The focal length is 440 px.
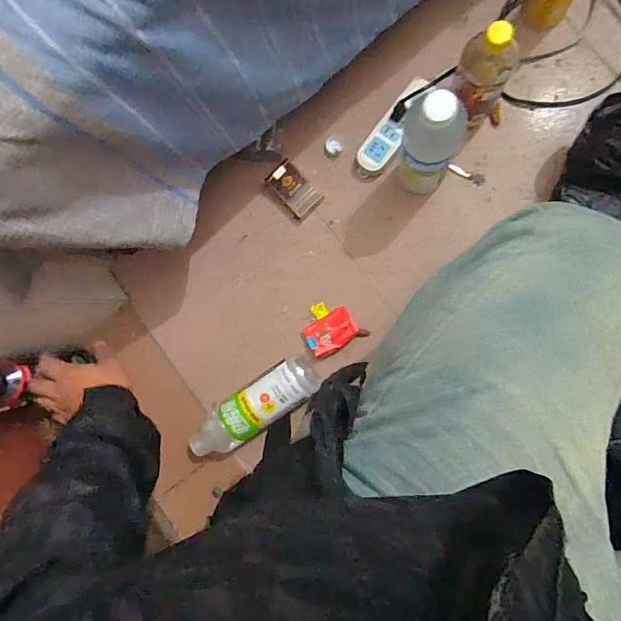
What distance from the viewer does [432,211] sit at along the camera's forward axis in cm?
71.2

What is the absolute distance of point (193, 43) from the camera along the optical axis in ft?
1.41

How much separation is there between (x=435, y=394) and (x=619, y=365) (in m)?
0.16

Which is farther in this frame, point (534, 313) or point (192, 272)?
point (192, 272)

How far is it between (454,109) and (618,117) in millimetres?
262

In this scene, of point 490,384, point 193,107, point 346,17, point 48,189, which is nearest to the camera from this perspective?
point 490,384

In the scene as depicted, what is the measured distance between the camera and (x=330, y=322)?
725mm

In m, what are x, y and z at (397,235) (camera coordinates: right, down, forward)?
(0.145, -0.125, 0.727)

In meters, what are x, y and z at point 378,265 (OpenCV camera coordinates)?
(0.115, -0.076, 0.736)

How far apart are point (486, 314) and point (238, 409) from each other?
0.46 meters

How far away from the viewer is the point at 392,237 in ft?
2.39

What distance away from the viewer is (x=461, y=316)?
0.39m

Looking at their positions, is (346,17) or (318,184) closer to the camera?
(346,17)

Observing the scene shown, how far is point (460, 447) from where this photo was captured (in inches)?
14.21

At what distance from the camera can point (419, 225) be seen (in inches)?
28.24

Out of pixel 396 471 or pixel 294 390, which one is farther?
pixel 294 390

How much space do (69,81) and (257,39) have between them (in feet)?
0.69

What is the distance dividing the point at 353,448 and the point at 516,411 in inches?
5.79

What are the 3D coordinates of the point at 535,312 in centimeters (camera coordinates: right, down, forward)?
(19.0, 0.2, 36.8)

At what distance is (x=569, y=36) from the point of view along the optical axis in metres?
0.69

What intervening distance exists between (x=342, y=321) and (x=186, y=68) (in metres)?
0.42

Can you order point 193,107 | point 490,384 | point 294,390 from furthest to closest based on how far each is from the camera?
point 294,390 → point 193,107 → point 490,384

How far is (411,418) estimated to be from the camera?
0.39 metres
